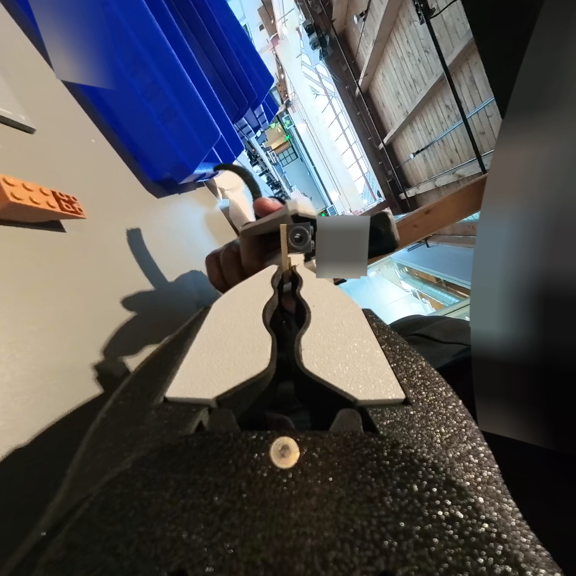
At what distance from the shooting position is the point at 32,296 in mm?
126

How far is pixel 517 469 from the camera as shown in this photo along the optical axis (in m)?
0.164

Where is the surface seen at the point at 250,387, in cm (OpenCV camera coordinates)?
(-1.0, 2.7, 6.7)

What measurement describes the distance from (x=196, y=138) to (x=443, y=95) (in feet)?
15.401

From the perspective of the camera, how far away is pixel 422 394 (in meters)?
0.064

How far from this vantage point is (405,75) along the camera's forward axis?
4002 mm

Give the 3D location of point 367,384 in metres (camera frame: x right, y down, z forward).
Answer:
(0.022, 0.027, 0.066)

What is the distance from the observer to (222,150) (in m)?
0.441

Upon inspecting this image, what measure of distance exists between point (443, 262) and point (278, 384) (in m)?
4.594

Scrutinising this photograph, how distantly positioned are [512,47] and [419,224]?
3.699 ft

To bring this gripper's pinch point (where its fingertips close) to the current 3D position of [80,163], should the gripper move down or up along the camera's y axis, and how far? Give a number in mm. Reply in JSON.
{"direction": "up", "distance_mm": 93}

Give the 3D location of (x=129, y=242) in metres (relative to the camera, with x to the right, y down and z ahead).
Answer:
(-0.138, -0.040, 0.210)

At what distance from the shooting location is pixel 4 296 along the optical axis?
11.6 cm

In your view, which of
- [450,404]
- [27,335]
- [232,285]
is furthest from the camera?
[232,285]

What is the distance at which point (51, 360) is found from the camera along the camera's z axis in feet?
0.396

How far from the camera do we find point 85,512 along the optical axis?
0.041m

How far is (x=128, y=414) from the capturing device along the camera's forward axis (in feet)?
0.194

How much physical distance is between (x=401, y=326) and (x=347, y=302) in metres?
0.306

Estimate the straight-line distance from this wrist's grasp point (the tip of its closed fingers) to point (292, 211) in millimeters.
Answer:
35

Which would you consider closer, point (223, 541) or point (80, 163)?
point (223, 541)

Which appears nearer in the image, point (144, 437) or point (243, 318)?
point (144, 437)

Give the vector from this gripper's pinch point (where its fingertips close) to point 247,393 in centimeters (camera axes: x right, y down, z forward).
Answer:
(-1.0, 4.0, -7.6)

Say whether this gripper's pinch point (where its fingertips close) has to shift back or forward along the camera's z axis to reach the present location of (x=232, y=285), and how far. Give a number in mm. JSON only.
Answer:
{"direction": "forward", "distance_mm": 90}

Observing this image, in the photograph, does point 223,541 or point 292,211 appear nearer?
point 223,541

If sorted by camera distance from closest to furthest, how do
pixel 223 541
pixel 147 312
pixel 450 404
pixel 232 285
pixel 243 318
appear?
pixel 223 541
pixel 450 404
pixel 243 318
pixel 147 312
pixel 232 285

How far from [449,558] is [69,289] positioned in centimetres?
19.3

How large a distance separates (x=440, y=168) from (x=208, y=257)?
17.474ft
